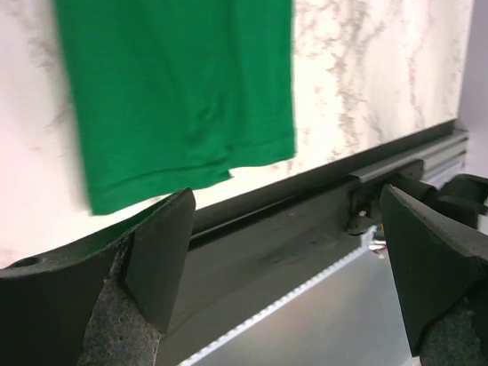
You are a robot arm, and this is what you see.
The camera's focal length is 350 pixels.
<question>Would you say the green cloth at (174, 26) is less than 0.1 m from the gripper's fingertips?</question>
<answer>No</answer>
